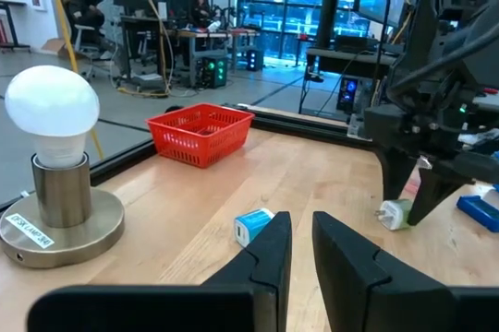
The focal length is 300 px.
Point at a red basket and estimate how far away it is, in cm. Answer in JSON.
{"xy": [196, 124], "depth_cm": 55.5}
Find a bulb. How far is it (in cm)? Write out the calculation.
Position in the image: (52, 100)
Edge pixels: (28, 132), (92, 89)
Size in the image = sqrt((92 - 28)^2 + (132 - 89)^2) = 77 px
Physical size ≈ 5.4 cm
Depth = focal length * physical size / size in the image = 300 * 5.4 / 77 = 21.0 cm
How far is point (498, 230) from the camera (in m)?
0.361
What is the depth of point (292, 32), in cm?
427.7
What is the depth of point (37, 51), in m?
5.171
